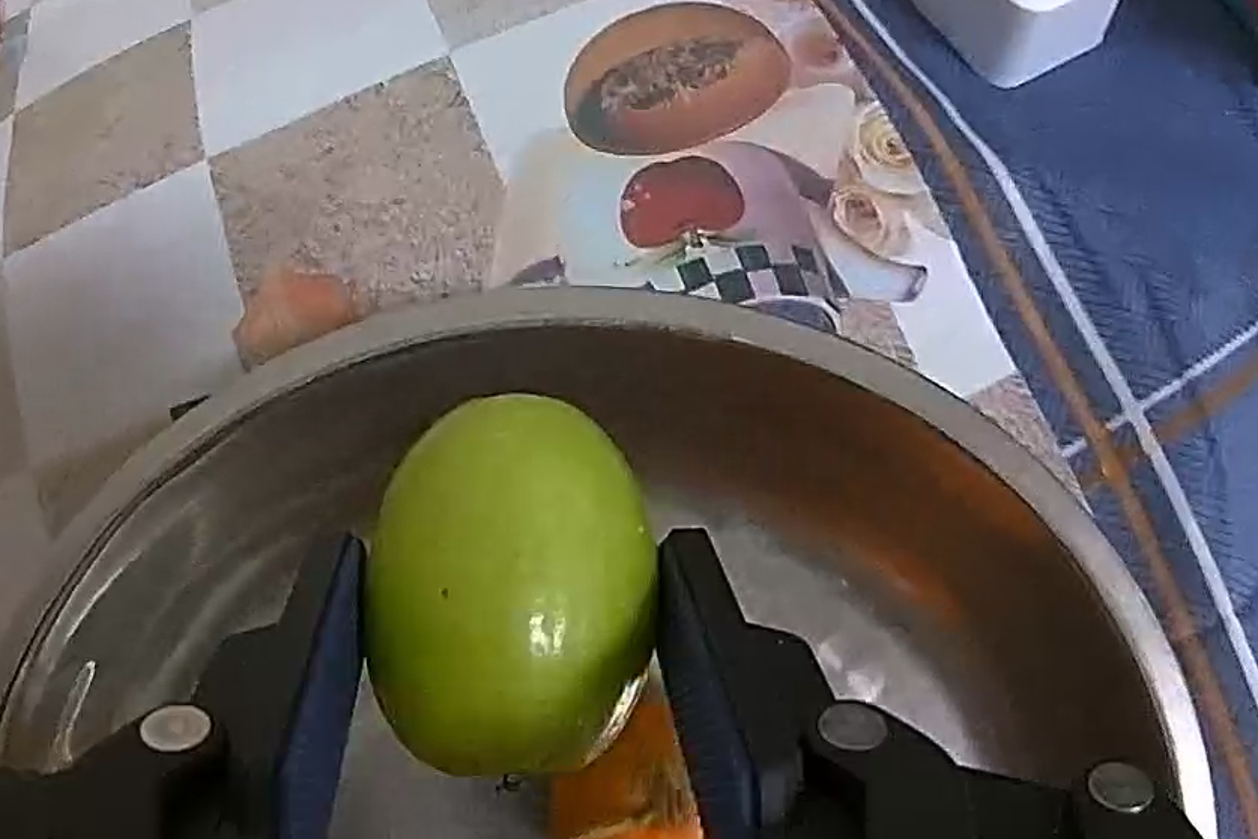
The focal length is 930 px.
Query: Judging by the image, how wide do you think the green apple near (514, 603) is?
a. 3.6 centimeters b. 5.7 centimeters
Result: a.
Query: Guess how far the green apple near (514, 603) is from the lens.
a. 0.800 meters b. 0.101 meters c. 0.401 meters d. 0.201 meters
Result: b.
